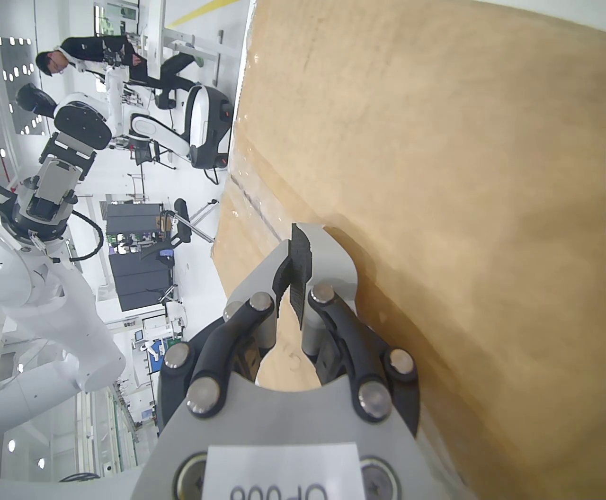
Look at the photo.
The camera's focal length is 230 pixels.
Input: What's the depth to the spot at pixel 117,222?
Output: 422 centimeters
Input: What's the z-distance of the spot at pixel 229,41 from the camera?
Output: 188 centimeters
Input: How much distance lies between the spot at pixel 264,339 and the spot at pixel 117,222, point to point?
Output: 532 centimeters
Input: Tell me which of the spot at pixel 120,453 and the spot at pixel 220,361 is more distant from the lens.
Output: the spot at pixel 120,453
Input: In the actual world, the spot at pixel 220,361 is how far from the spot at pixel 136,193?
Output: 644 centimeters
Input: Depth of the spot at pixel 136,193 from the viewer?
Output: 524 centimeters
